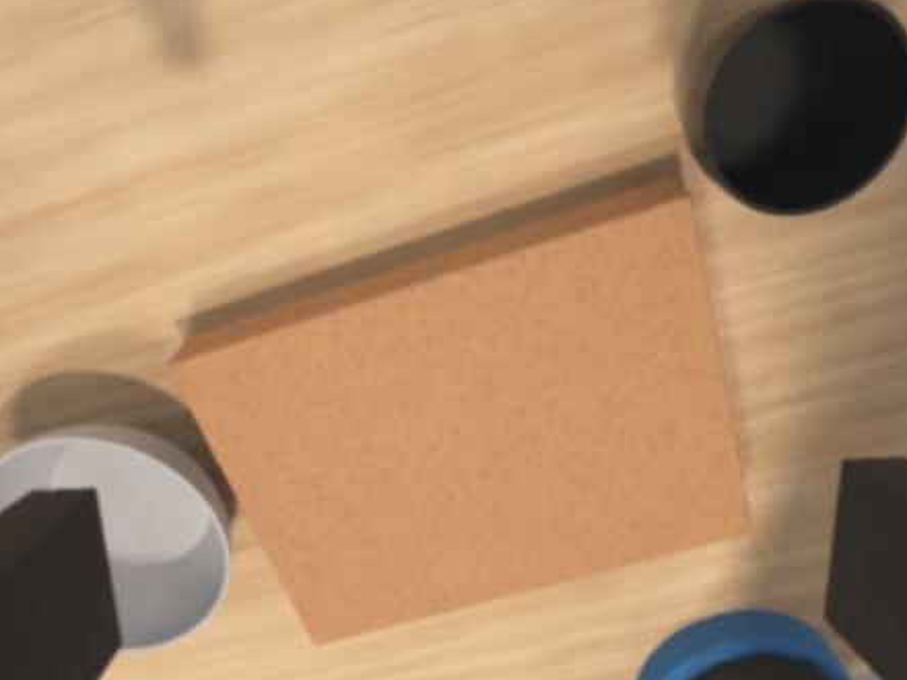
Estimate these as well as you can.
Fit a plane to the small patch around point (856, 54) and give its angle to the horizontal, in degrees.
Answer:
Around 81 degrees
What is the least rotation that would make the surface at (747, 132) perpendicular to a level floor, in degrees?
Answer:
Around 90 degrees
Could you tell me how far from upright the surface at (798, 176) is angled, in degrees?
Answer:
Around 10 degrees
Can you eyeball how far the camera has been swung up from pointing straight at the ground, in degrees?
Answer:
Around 21 degrees
